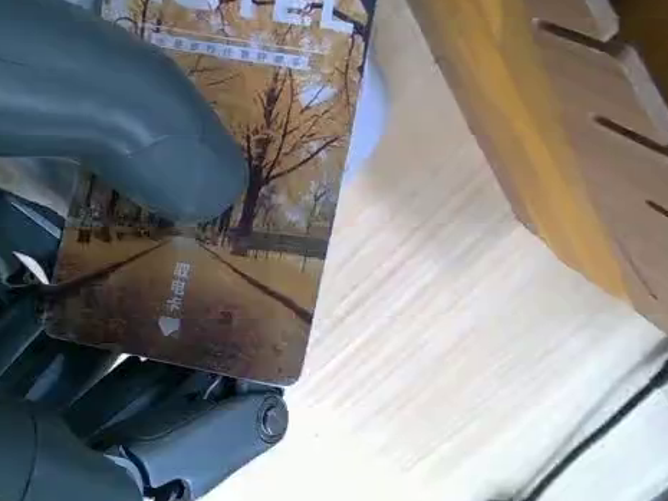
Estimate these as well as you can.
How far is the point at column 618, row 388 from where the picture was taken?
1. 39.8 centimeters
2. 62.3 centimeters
1. 39.8 centimeters
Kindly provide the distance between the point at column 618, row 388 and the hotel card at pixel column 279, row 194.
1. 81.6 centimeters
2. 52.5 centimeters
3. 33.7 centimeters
3. 33.7 centimeters
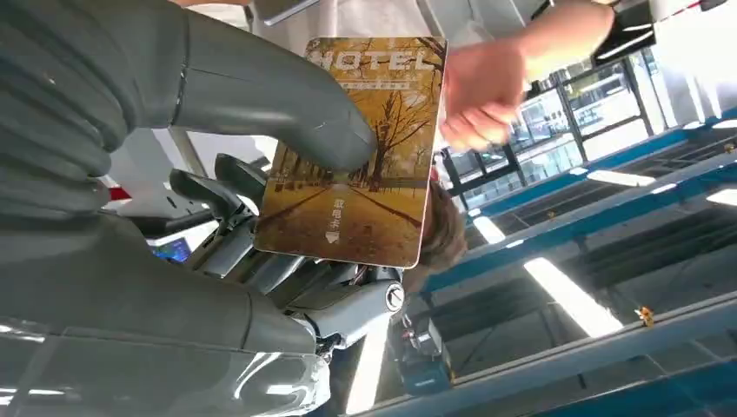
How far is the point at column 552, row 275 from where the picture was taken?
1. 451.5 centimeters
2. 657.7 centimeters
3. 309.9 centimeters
3. 309.9 centimeters
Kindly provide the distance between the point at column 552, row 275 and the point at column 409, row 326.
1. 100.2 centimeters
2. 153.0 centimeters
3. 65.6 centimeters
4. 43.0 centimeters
2. 153.0 centimeters
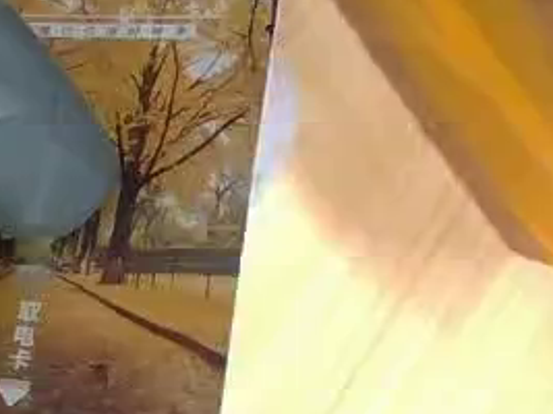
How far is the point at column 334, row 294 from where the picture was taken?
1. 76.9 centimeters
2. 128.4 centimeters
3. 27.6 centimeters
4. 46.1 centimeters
3. 27.6 centimeters
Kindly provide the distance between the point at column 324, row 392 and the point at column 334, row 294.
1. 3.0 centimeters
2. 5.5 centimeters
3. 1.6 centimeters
1. 3.0 centimeters
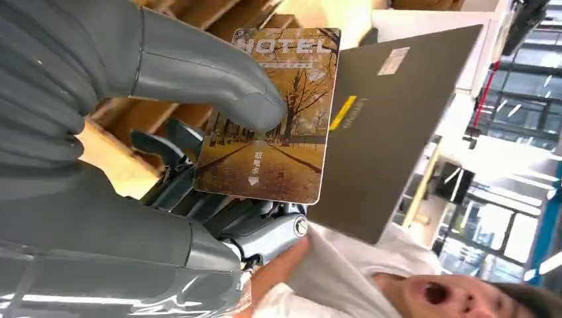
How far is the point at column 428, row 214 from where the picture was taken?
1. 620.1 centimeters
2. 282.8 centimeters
2. 282.8 centimeters
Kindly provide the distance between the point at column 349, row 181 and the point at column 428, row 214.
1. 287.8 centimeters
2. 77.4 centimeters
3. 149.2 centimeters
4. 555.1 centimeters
1. 287.8 centimeters
